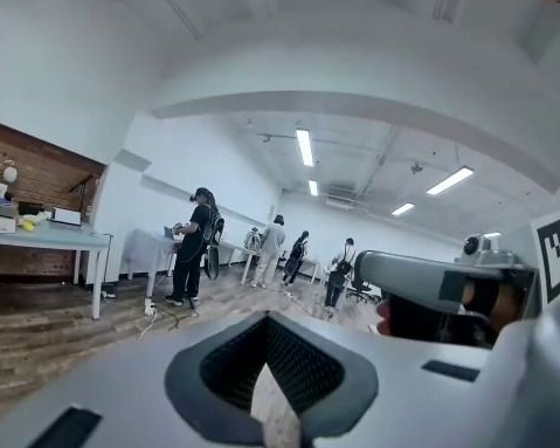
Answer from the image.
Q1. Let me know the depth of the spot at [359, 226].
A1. Approx. 541 centimeters

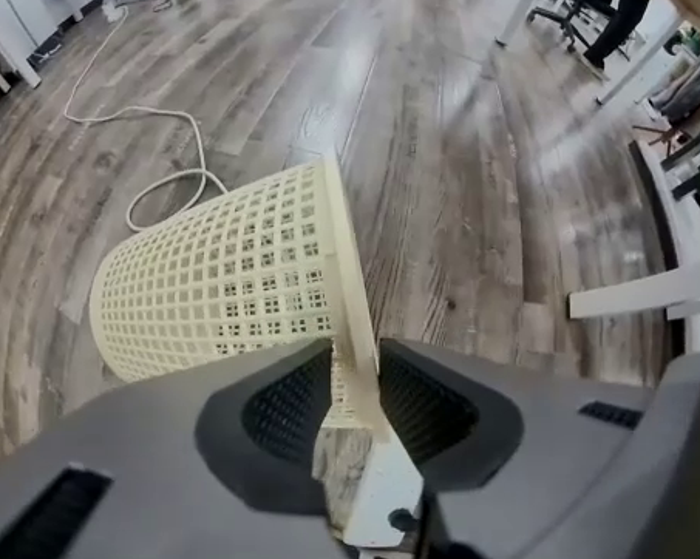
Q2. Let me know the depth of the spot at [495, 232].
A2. Approx. 40 centimeters

